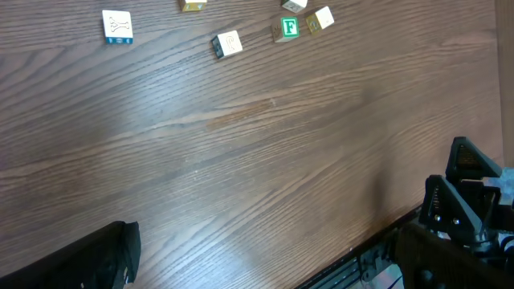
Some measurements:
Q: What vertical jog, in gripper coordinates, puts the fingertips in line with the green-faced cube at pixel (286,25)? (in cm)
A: up 6.2 cm
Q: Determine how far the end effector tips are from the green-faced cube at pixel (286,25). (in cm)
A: 38.4 cm
